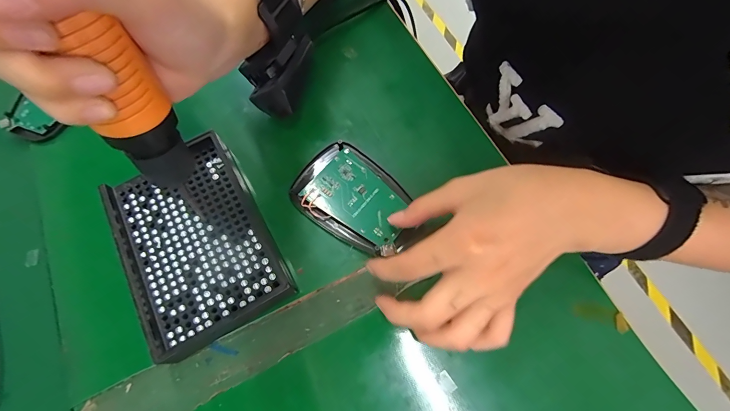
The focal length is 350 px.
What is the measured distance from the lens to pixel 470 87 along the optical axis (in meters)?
0.372

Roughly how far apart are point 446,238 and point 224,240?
151 mm

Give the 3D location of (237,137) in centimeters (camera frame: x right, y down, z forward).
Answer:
(-10.7, -5.7, 29.2)

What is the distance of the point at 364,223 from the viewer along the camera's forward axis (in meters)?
0.250

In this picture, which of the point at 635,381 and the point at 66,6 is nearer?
the point at 66,6

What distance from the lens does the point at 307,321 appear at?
0.233 m

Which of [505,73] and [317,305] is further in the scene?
[505,73]

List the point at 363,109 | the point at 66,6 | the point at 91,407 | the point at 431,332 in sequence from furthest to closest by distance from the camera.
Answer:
the point at 363,109 > the point at 91,407 > the point at 431,332 > the point at 66,6

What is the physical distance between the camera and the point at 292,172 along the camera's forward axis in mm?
302

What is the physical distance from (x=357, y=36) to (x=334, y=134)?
10.2 cm

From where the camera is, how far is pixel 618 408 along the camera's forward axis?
205 mm

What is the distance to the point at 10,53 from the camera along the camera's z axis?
11.4cm

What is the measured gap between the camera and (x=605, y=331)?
220 mm

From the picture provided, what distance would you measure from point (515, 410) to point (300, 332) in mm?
141

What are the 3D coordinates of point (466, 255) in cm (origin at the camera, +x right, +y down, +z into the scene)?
(5.2, 2.5, 17.7)

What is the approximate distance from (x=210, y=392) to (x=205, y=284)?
0.221 feet

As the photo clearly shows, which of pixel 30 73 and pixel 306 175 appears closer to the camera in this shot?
pixel 30 73

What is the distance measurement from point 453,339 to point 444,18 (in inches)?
22.15

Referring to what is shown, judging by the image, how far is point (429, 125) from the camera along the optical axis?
284 millimetres

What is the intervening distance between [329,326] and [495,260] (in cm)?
11.6

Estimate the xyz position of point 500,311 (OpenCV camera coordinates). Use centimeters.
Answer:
(7.6, 5.9, 19.5)

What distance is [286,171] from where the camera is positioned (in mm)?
301

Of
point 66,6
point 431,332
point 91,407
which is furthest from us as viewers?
point 91,407
